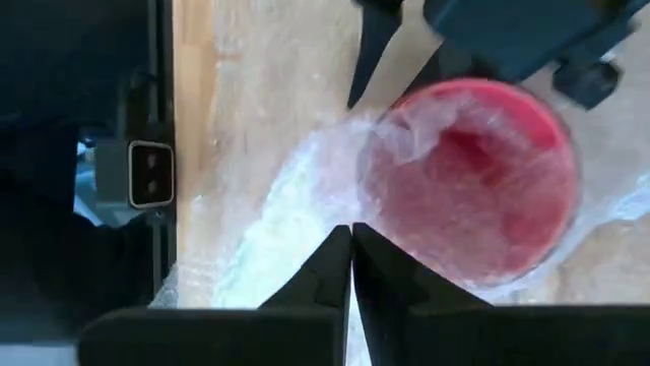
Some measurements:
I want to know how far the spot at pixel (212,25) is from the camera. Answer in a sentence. The camera is separated from the spot at pixel (212,25) by 24.5 cm.
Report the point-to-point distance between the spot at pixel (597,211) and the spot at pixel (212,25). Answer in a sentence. In the real scene, the spot at pixel (597,211) and the spot at pixel (212,25) are separated by 30.5 cm, point to point.
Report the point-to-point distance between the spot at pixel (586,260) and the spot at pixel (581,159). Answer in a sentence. The vector from the spot at pixel (586,260) to the spot at pixel (581,159) has a length of 7.1 cm.
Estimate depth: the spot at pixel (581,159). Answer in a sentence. From the look of it, the spot at pixel (581,159) is 22.3 cm from the camera.
